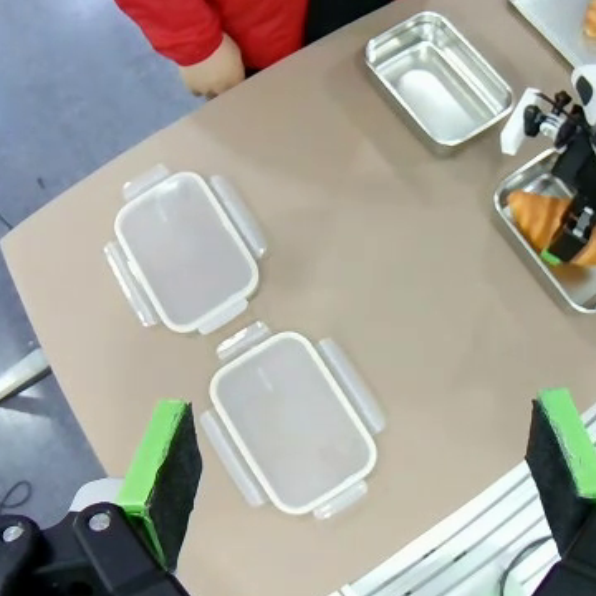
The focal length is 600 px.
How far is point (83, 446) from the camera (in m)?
1.469
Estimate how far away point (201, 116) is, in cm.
76.4
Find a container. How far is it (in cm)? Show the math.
Pixel: (439, 85)
Edges: (391, 29), (482, 132)
Span in the image = sqrt((482 - 391)^2 + (132 - 29)^2) = 137 px
Physical span: about 18.1 cm
Distance = focal length * physical span / span in the image = 600 * 18.1 / 137 = 79.3 cm
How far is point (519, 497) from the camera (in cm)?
74.4
